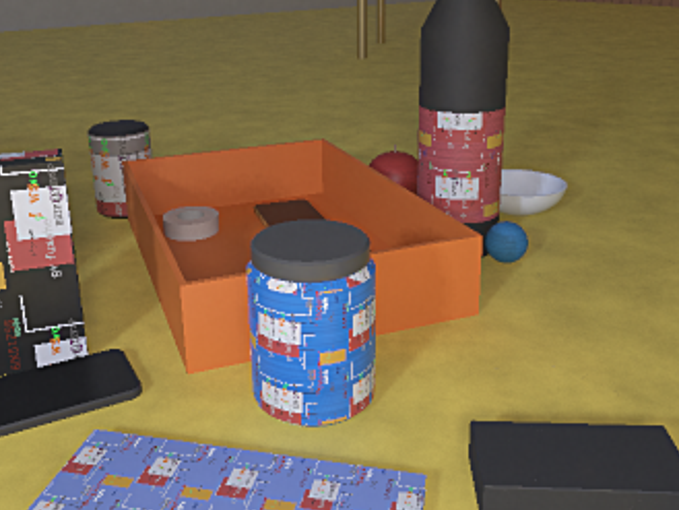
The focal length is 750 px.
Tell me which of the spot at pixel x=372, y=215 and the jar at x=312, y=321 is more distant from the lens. the spot at pixel x=372, y=215
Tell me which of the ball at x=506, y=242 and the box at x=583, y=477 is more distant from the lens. the ball
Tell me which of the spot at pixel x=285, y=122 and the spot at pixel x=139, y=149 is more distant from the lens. the spot at pixel x=285, y=122
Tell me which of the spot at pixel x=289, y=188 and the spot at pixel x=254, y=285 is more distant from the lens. the spot at pixel x=289, y=188
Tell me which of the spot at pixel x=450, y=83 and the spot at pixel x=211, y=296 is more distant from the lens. the spot at pixel x=450, y=83
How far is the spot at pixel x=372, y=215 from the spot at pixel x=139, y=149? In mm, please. 295 mm
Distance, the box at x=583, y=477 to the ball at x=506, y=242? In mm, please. 349 mm
